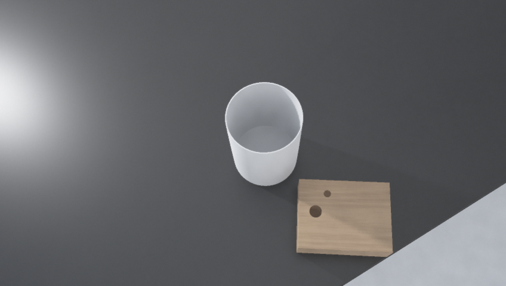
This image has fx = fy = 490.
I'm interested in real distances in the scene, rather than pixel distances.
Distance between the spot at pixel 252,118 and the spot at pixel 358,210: 16.6cm
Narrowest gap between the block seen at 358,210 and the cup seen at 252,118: 1.7cm
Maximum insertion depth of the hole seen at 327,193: 0.6cm
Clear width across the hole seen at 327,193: 0.8cm
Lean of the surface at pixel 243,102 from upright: 0 degrees
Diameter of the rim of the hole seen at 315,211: 1.4cm
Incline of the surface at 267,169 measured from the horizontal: 90 degrees
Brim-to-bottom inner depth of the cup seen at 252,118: 11.4cm
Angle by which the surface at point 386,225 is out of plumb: 90 degrees
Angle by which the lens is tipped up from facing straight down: 21 degrees
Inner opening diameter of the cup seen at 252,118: 7.8cm
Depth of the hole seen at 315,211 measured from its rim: 1.7cm
